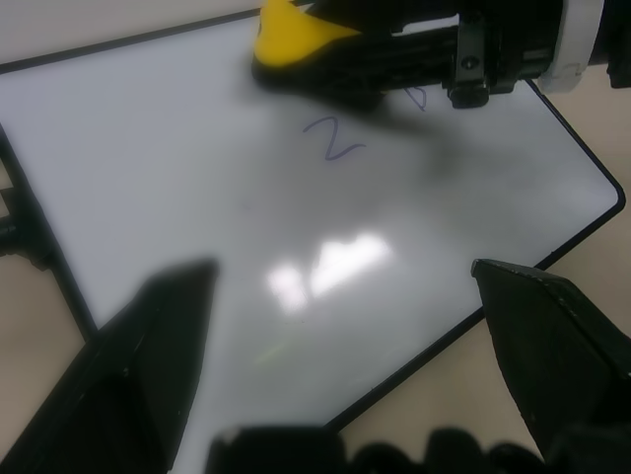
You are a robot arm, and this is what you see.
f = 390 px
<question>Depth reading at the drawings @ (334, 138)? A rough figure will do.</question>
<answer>19 cm.</answer>
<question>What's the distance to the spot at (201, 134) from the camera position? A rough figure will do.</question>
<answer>I'd say 17 cm.</answer>
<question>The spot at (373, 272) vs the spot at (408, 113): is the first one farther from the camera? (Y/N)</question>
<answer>N.</answer>
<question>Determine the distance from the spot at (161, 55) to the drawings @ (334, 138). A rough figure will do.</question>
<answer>Roughly 9 cm.</answer>
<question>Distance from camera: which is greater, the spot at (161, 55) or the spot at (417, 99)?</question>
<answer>the spot at (417, 99)</answer>
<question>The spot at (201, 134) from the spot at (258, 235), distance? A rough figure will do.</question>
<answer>It's about 5 cm.</answer>
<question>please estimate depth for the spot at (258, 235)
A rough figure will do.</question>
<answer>The spot at (258, 235) sits about 16 cm away.</answer>
